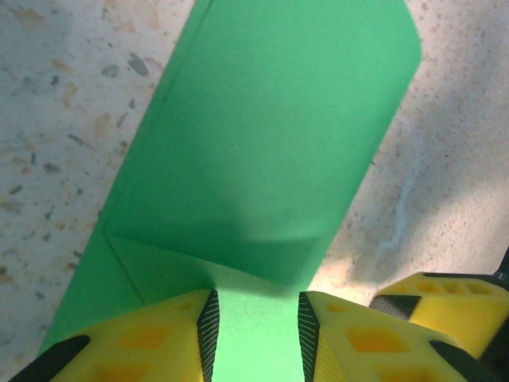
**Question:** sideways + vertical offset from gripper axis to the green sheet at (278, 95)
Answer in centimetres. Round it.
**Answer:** right 1 centimetre / up 6 centimetres

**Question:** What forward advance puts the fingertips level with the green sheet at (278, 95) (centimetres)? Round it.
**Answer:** 3 centimetres

